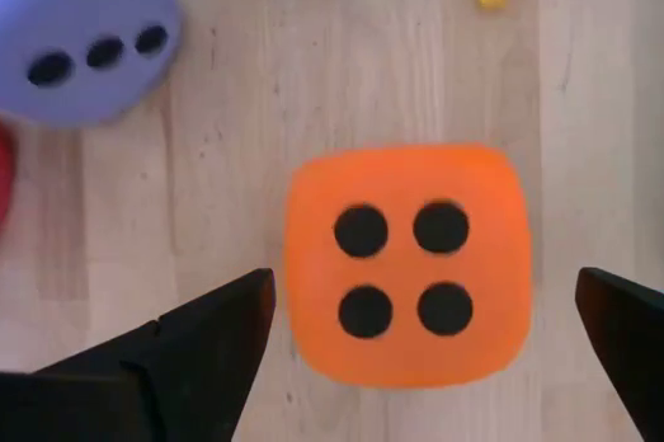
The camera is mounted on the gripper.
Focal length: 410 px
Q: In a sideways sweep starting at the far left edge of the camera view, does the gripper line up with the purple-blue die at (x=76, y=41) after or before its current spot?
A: Before.
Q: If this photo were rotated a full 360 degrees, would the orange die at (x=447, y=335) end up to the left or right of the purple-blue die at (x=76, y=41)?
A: Right.
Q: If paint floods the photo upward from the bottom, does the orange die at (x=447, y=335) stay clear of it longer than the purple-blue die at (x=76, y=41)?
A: No.
